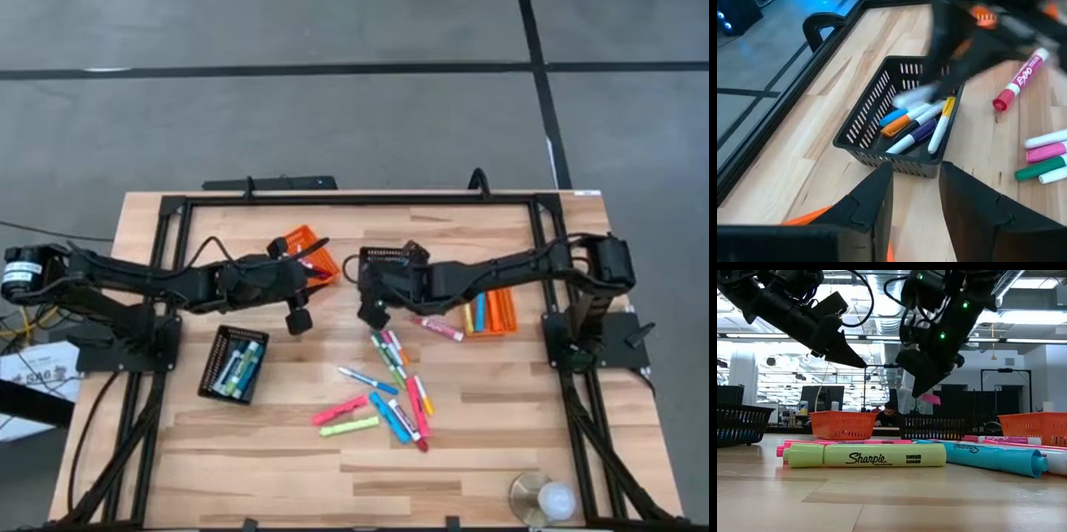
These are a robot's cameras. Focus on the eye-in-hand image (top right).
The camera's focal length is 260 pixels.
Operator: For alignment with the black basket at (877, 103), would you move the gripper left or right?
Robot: The answer is left.
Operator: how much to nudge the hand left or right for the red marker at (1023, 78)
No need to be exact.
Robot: 15 cm right, more or less.
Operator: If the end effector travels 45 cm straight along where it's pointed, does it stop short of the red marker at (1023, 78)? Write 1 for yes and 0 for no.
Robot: 0
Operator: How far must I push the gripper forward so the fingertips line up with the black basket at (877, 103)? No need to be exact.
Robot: 22 cm along the approach axis.
